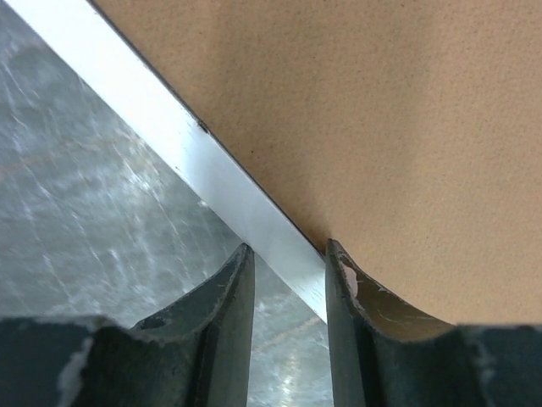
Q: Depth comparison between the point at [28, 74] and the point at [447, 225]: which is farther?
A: the point at [447, 225]
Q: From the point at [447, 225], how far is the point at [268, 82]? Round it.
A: 11 cm
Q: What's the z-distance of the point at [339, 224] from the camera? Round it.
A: 17 cm
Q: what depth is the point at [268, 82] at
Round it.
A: 15 cm
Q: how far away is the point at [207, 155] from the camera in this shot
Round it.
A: 15 cm
